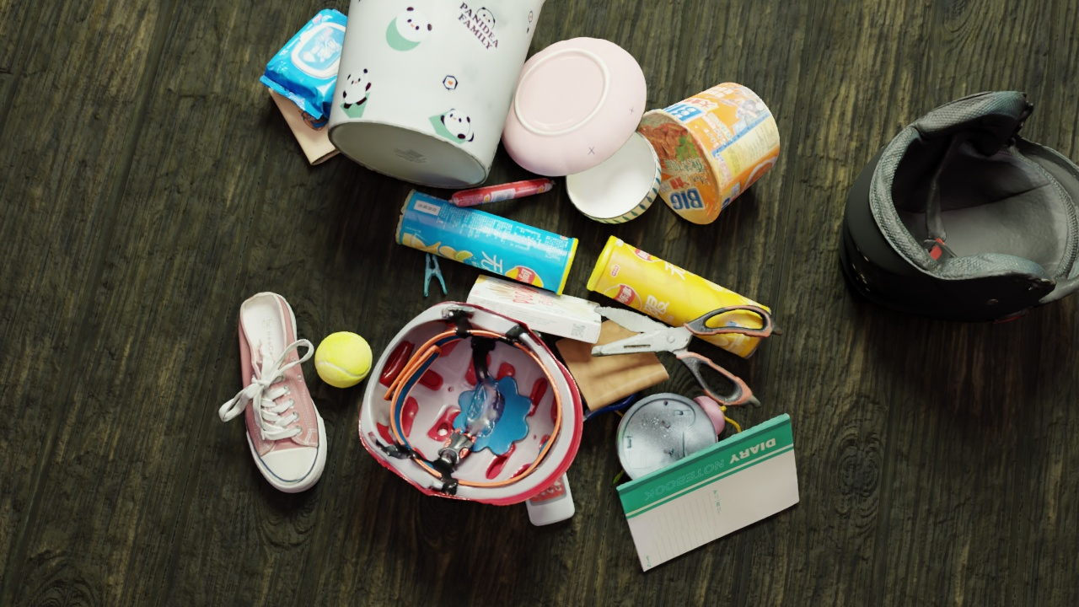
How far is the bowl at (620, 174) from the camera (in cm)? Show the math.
Opposite edges: (574, 205), (656, 153)
Physical size ≈ 12.0 cm
Size in the image = √((656 − 574)² + (205 − 153)²) = 97 px
Focal length ≈ 770 px
Distance = focal length × physical size ÷ size in the image = 770 × 12.0 ÷ 97 = 95.3 cm
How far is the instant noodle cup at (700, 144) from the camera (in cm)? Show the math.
Opposite edges: (659, 188), (780, 142)
Physical size ≈ 15.7 cm
Size in the image = √((780 − 659)² + (188 − 142)²) = 129 px
Distance = focal length × physical size ÷ size in the image = 770 × 15.7 ÷ 129 = 93.7 cm
